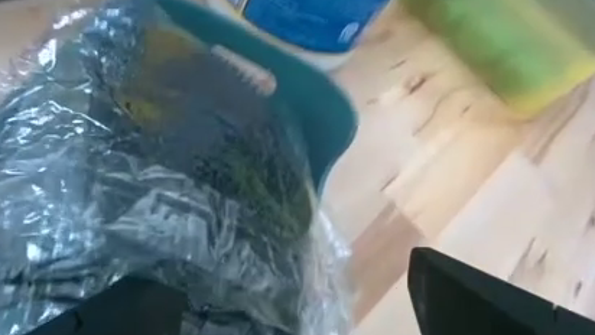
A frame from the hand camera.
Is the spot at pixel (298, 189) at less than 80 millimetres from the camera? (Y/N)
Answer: N
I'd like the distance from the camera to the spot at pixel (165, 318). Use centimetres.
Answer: 8.5
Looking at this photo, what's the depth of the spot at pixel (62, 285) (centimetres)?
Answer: 9.6
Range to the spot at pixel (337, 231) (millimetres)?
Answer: 230
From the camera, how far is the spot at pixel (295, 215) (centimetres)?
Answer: 14.3
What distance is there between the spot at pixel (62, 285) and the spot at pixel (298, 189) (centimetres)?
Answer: 7.5
